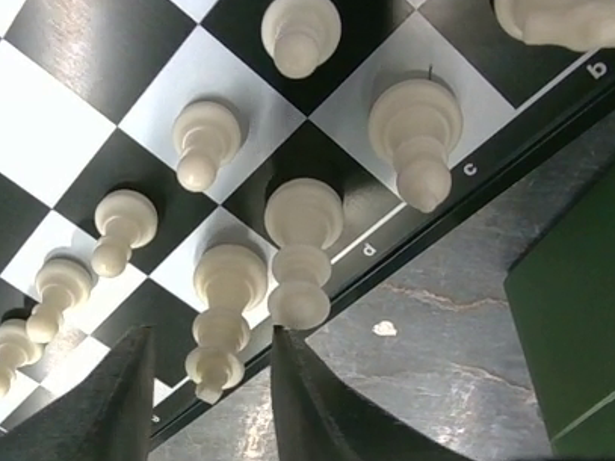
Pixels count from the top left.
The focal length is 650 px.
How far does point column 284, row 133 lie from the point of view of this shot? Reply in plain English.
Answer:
Approximately 15.2 cm.
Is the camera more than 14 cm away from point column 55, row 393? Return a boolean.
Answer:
true
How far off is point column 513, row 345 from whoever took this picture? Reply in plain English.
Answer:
Close to 20.8 cm.
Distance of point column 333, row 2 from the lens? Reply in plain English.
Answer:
The depth is 13.6 cm.
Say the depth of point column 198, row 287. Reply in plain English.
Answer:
The depth is 16.8 cm.
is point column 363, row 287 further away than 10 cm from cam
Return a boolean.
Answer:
true
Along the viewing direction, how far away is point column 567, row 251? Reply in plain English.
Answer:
Around 17.0 cm.
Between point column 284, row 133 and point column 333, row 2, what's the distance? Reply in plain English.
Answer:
About 3.1 cm.
